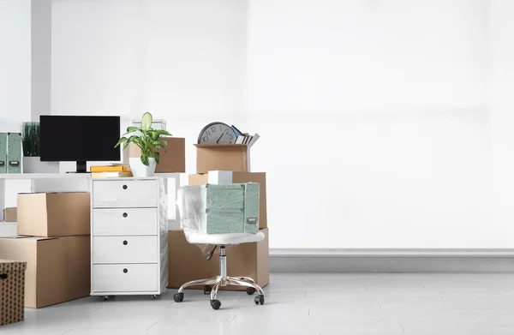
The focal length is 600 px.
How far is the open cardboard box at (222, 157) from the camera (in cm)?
410.2
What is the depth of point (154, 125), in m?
4.145
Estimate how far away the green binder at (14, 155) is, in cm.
387.7
